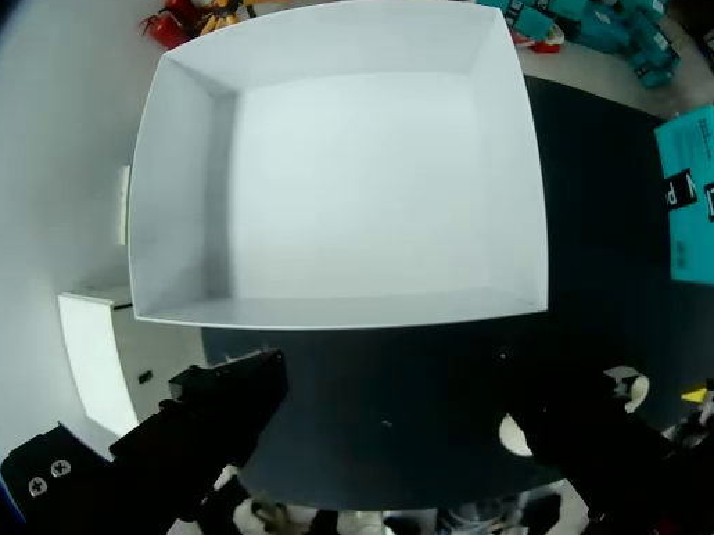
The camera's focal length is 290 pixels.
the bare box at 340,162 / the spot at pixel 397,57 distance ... 15 centimeters.
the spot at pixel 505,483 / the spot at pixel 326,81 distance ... 68 centimeters.
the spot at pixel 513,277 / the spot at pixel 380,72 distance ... 30 centimeters.
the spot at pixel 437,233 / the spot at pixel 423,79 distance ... 21 centimeters.
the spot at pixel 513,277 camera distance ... 25 centimeters.
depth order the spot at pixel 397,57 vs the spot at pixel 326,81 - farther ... The spot at pixel 326,81.
